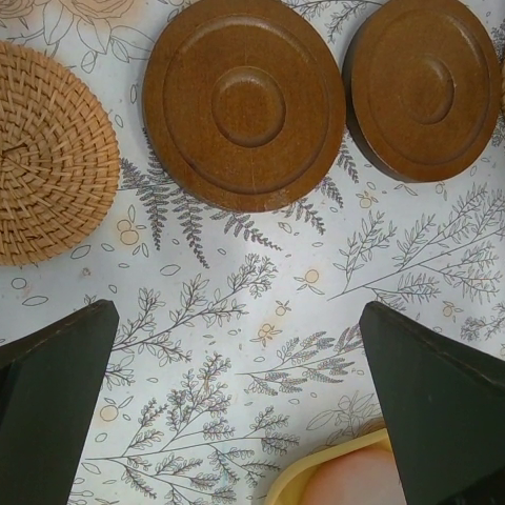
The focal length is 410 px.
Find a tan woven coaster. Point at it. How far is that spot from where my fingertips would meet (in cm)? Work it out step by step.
Where the fingertips would meet: pixel (237, 309), depth ≈ 14.9 cm
Tan woven coaster: pixel (5, 147), depth ≈ 18.1 cm
Forward = object depth − fingertip depth = 18.1 − 14.9 = 3.2 cm
Right of the fingertips ≈ -10.4 cm
Down from the fingertips ≈ -6.8 cm
Straight-line distance = √(forward² + right² + down²) = √(3.2² + (-10.4)² + (-6.8)²) = 12.8 cm
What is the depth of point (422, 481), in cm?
10.1
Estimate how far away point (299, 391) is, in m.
0.248
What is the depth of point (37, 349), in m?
0.097
